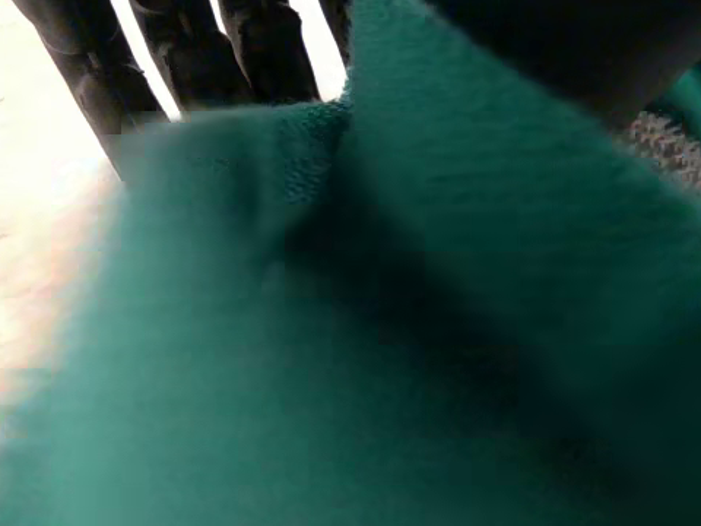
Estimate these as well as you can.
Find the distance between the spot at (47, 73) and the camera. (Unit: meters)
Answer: 0.740 m
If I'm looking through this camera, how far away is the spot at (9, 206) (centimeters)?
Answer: 64.1 cm
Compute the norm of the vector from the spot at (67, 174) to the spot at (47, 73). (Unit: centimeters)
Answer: 17.9 cm
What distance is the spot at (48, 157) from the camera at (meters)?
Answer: 0.677 m
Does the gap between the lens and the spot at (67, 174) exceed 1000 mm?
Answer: no
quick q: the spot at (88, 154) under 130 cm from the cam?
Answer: yes
